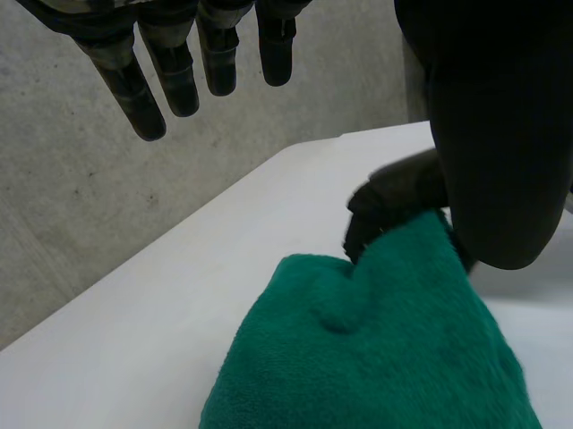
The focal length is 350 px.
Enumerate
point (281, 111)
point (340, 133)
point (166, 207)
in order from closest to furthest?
point (166, 207) < point (281, 111) < point (340, 133)

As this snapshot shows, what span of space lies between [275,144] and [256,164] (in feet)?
0.30

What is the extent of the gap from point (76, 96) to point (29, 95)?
0.224 ft

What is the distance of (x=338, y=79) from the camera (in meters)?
1.18

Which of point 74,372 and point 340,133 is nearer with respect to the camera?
point 74,372

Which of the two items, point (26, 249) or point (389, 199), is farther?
point (26, 249)

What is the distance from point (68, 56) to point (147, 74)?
13.7 centimetres

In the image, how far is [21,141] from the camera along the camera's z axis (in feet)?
1.76

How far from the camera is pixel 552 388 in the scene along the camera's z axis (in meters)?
0.22

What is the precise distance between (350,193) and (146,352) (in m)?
0.36

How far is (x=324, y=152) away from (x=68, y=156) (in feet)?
1.66

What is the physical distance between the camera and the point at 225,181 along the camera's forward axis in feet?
2.74

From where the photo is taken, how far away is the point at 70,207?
589mm

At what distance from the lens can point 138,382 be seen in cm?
34.8

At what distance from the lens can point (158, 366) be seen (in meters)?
0.36

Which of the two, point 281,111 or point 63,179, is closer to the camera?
point 63,179

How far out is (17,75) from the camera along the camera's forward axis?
0.53m

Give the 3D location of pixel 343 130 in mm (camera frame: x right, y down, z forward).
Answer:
(193, -300, 1213)

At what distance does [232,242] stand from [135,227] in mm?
239

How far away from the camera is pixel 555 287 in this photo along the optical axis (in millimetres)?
279

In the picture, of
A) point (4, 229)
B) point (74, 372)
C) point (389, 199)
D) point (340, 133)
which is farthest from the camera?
point (340, 133)

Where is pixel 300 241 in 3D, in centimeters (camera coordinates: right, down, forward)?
(1.8, 3.3, 47.9)

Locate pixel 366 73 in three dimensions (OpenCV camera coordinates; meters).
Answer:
(0.298, -0.543, 1.318)
